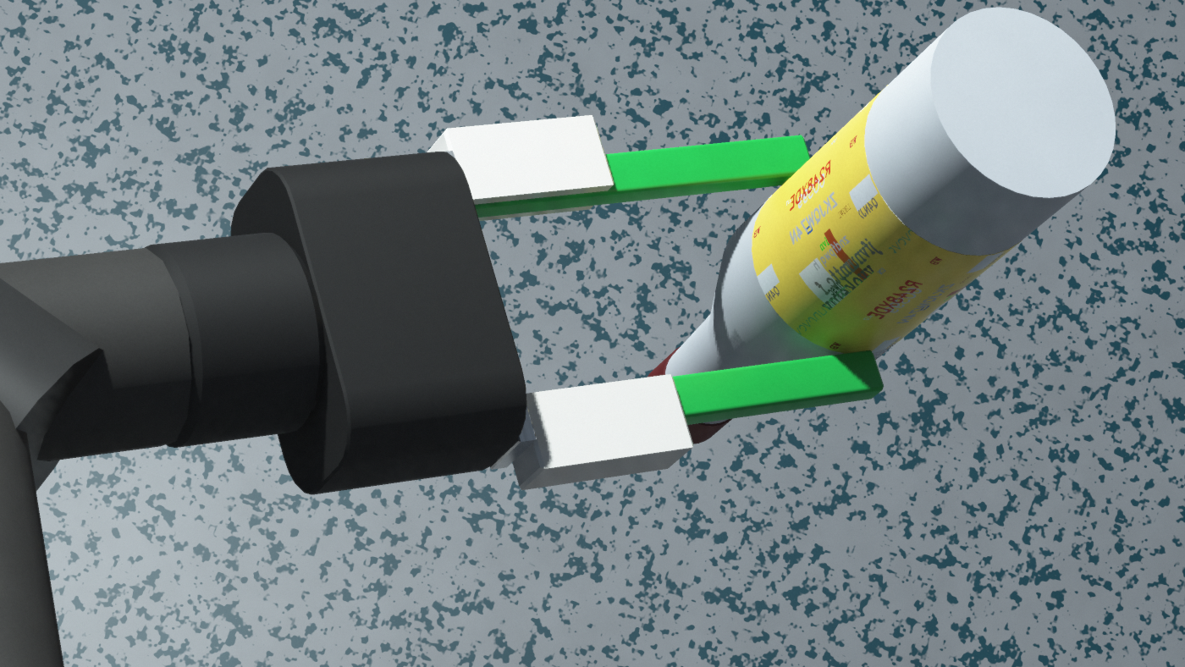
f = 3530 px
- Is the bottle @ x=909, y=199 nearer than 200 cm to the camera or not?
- yes
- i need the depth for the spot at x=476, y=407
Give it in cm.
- 99.6 cm
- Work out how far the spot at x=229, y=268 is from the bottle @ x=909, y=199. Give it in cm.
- 19.4 cm
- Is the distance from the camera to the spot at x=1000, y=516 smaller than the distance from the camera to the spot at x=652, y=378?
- no
